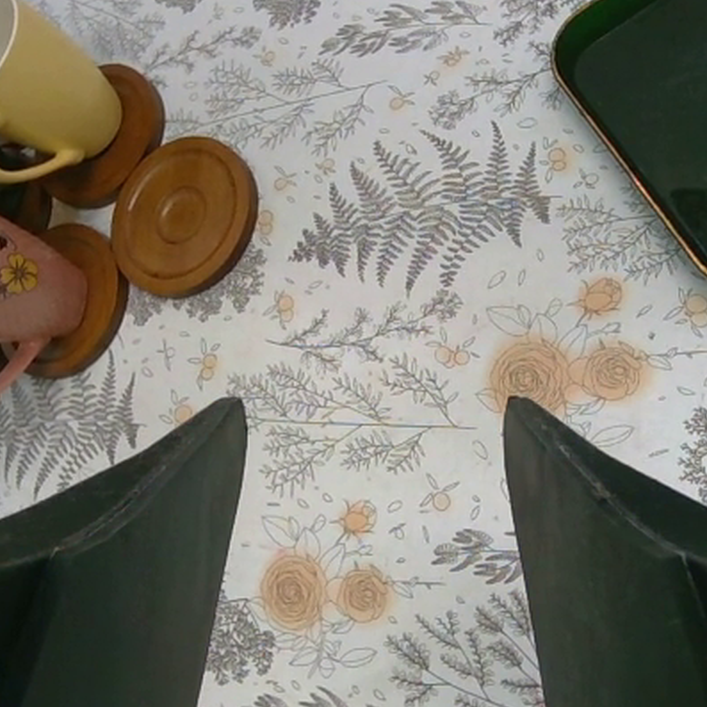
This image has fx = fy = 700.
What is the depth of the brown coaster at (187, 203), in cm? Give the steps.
Actual span ≈ 10.6 cm
Edges: (148, 290), (221, 144)
Span in pixels = √((221 − 148)² + (290 − 144)²) = 163 px
Distance = focal length × actual span ÷ span in pixels = 700 × 10.6 ÷ 163 = 45.5 cm
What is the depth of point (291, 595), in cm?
38.0
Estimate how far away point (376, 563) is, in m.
0.366
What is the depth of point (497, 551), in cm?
34.5
